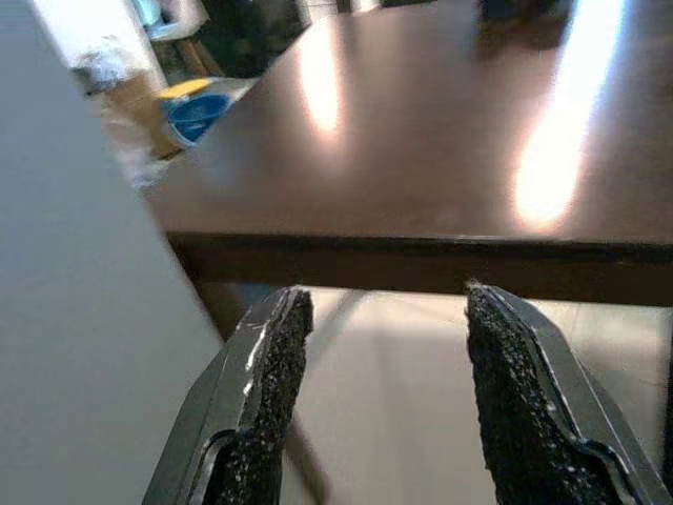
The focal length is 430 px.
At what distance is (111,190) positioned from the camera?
0.31m

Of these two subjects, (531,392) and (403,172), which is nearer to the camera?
(531,392)

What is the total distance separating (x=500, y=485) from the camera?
83mm

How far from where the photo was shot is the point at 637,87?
1.418 feet

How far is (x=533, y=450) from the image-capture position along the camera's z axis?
7.0 cm

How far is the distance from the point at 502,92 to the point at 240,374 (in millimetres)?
487

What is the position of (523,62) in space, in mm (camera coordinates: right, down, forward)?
(222, -243, 535)

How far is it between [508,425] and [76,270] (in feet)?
1.02

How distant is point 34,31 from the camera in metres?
0.24

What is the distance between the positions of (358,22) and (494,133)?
0.59 metres

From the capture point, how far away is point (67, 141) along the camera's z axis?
0.28m

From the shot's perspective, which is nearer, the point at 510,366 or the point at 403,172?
the point at 510,366

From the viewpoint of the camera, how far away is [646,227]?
276 millimetres

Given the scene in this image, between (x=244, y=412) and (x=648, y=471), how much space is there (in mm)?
58

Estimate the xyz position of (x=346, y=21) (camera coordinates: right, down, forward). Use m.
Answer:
(0.010, -0.485, 0.884)

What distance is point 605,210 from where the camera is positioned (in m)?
0.29

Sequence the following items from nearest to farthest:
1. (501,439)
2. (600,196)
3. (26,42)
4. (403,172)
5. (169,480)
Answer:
(169,480)
(501,439)
(26,42)
(600,196)
(403,172)

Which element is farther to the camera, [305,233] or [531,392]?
[305,233]

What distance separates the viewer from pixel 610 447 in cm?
6.3

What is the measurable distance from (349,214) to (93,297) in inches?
7.80

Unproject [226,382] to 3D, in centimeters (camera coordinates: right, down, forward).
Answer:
(-2.0, 2.1, 7.6)

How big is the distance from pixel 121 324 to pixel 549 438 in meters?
0.35

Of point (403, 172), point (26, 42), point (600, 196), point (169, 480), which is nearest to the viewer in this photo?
point (169, 480)
